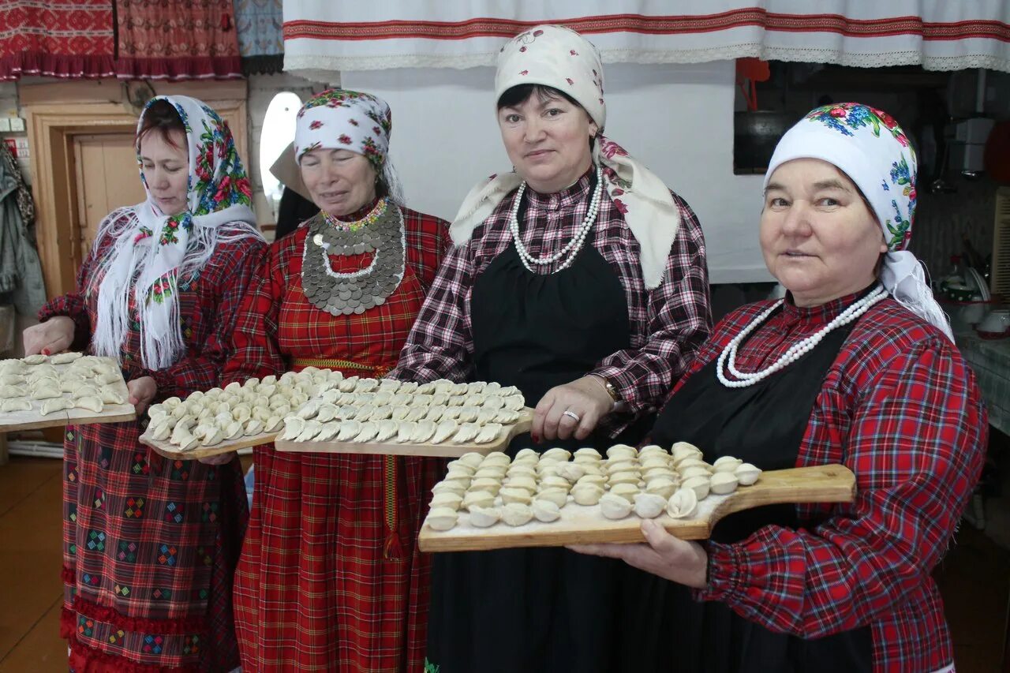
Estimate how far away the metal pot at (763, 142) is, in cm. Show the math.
Edge pixels: (763, 110), (763, 173)
Physical size ≈ 23.5 cm
Apparent size = 173 - 110 = 63 px
Focal length ≈ 800 px
Distance from the camera = focal length · physical size / apparent size = 800 · 23.5 / 63 = 298.4 cm
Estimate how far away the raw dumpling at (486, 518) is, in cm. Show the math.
Edge pixels: (468, 516), (500, 516)
Physical size ≈ 4.2 cm
Apparent size = 500 - 468 = 32 px
Distance from the camera = focal length · physical size / apparent size = 800 · 4.2 / 32 = 105.0 cm
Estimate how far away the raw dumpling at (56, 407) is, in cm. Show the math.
Edge pixels: (39, 411), (72, 403)
Physical size ≈ 7.3 cm
Apparent size = √((72 - 39)² + (411 - 403)²) = 34 px
Distance from the camera = focal length · physical size / apparent size = 800 · 7.3 / 34 = 171.8 cm
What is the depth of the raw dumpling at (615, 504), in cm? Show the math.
Edge pixels: (599, 505), (632, 505)
Physical size ≈ 4.3 cm
Apparent size = 632 - 599 = 33 px
Distance from the camera = focal length · physical size / apparent size = 800 · 4.3 / 33 = 104.2 cm
